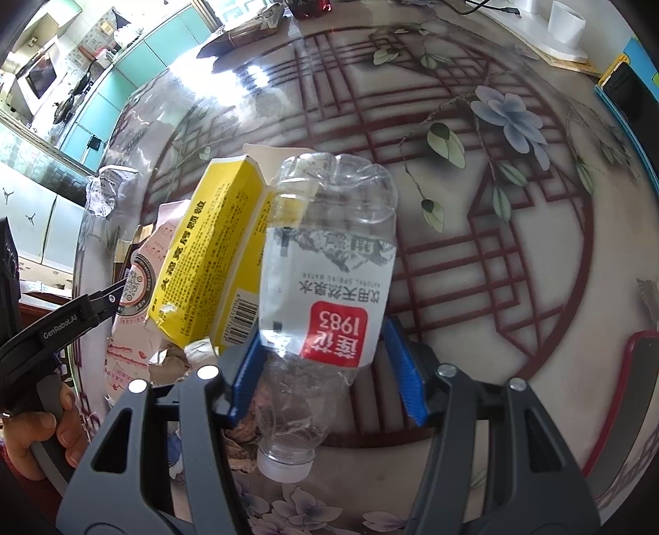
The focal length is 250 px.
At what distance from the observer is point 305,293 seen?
96mm

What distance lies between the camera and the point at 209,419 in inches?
2.09

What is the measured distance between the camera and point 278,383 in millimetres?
99

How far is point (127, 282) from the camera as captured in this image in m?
0.125

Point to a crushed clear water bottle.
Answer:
(329, 280)

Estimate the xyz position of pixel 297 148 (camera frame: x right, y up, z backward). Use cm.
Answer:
(-2.3, 8.3, -18.0)

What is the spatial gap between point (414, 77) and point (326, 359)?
237mm

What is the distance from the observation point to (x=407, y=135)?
165mm

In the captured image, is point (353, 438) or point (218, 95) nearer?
point (353, 438)

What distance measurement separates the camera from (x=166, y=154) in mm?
238

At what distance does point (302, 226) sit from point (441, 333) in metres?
0.097

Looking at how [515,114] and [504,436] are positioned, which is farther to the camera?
[515,114]

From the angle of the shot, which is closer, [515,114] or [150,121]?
[515,114]

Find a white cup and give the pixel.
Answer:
[566,20]

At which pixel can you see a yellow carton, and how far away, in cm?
(205, 255), 11.8 cm

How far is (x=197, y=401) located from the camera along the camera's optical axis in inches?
2.30

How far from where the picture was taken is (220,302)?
12.8 centimetres

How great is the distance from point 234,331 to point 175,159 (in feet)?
0.690

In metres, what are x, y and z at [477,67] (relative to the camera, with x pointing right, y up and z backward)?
(0.153, 0.194, -0.169)

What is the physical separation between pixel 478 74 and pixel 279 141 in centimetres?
20.7
